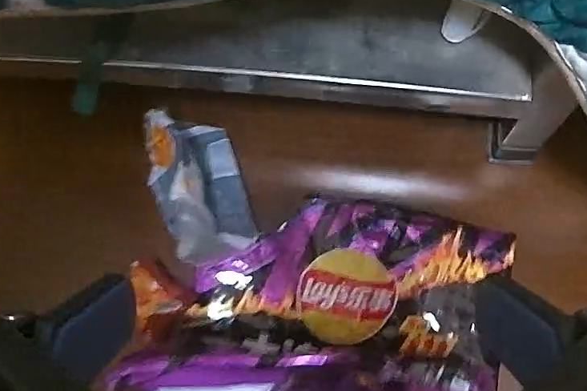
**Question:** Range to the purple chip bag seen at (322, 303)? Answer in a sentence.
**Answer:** The depth of the purple chip bag seen at (322, 303) is 38.8 centimeters.

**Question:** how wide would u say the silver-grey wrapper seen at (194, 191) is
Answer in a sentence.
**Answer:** For the silver-grey wrapper seen at (194, 191), the width is 6.5 centimeters.

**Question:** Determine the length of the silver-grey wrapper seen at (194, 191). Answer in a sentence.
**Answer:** Physically, the silver-grey wrapper seen at (194, 191) is about 10.2 centimeters in length.

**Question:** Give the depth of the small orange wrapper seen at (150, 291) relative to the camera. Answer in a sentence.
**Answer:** Seen from the camera, the small orange wrapper seen at (150, 291) lies at a depth of 39.3 centimeters.

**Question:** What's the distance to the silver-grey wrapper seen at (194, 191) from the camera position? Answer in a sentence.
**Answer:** The distance from the camera to the silver-grey wrapper seen at (194, 191) is 40.8 centimeters.

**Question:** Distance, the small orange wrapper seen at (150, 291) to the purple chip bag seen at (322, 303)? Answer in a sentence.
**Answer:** The distance separating the small orange wrapper seen at (150, 291) and the purple chip bag seen at (322, 303) is roughly 11.8 centimeters.

